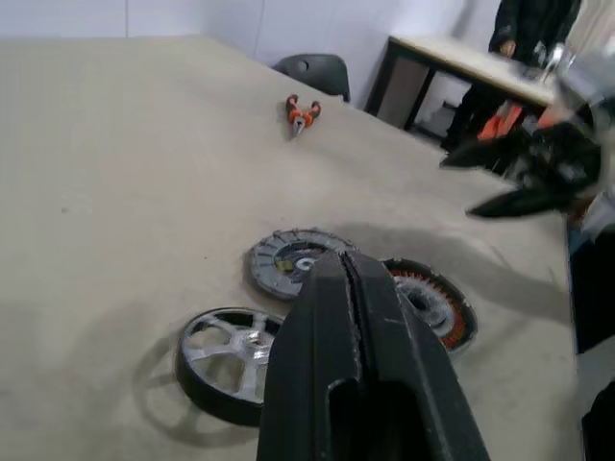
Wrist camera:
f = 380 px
depth of pixel 106,295
Measure in centimetres.
23.4 cm
depth of pixel 404,248
Measure in centimetres.
36.8 cm
depth of pixel 145,348
Measure in centimetres.
21.1 cm
depth of pixel 167,225
Measure in centimetres.
30.1 cm
depth of pixel 341,328
Measure in centimetres.
6.7 cm
depth of pixel 135,347
Measure in centimetres.
21.1 cm
Report the depth value at pixel 572,172. Measure in centimetres.
27.9 cm
